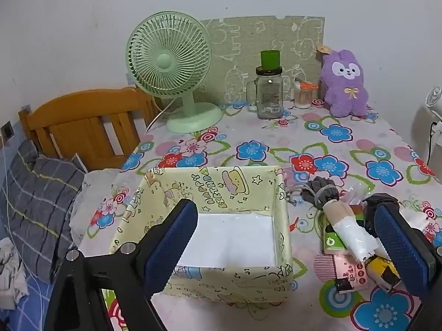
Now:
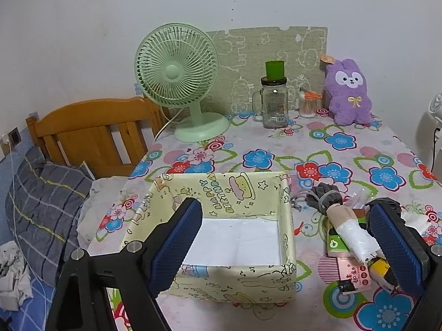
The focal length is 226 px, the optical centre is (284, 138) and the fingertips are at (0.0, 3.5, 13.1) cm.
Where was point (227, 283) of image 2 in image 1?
[221, 284]
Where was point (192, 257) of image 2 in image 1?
[184, 257]
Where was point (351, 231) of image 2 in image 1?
[348, 229]
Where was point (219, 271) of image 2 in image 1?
[213, 272]
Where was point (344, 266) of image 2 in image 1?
[341, 264]
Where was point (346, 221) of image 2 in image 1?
[344, 218]
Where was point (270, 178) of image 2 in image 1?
[265, 172]
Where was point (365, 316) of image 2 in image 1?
[362, 315]
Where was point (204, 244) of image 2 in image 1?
[197, 240]
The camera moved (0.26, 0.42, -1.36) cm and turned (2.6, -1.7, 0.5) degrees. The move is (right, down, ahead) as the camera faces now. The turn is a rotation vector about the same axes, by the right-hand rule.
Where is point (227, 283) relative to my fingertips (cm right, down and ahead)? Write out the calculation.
In image 1: (221, 284)
Lens distortion: too large to triangulate
Depth: about 18.8 cm
Right of the camera: about -5.8 cm
Down from the camera: about 14.6 cm
From the fingertips = (right, down, depth) - fingertips = (-5.8, 14.6, 18.8) - (0.0, 3.5, 13.1) = (-5.8, 11.1, 5.7) cm
If I closed now, would that point be between the fingertips? no
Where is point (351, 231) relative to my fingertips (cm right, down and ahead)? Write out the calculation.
In image 1: (348, 229)
Lens distortion: too large to triangulate
Depth: about 26.4 cm
Right of the camera: about 8.5 cm
Down from the camera: about 12.0 cm
From the fingertips = (right, down, depth) - fingertips = (8.5, 12.0, 26.4) - (0.0, 3.5, 13.1) = (8.5, 8.5, 13.3) cm
If I closed now, would that point be between the fingertips? no
